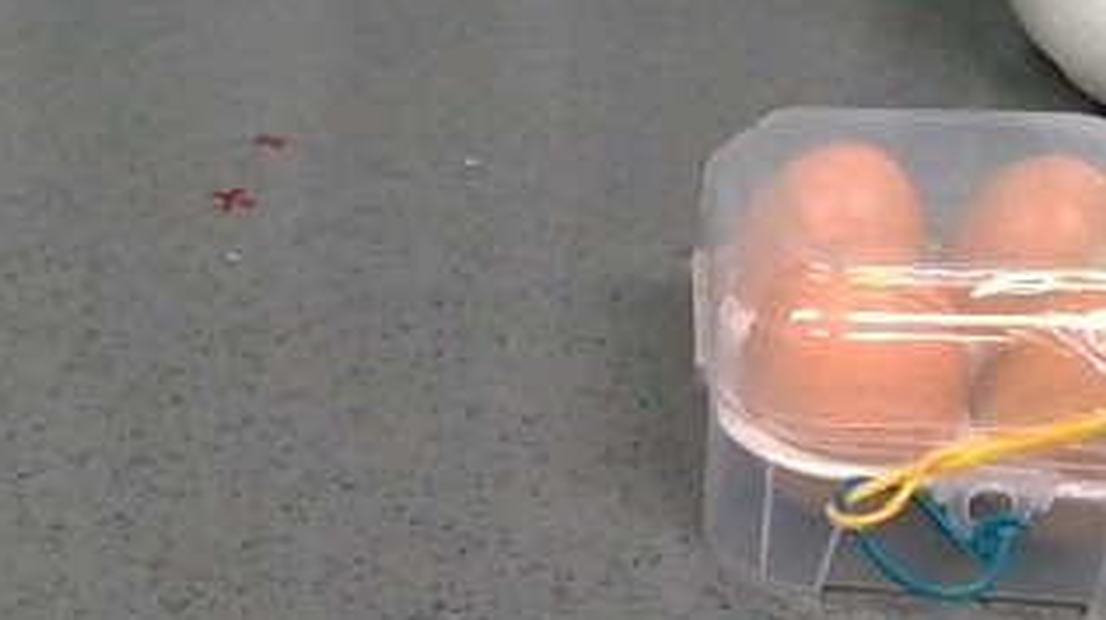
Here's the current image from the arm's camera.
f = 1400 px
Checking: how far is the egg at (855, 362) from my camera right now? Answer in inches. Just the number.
9.7

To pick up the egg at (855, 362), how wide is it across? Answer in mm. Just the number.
41

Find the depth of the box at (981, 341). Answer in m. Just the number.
0.247

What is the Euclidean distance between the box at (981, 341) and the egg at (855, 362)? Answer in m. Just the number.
0.023

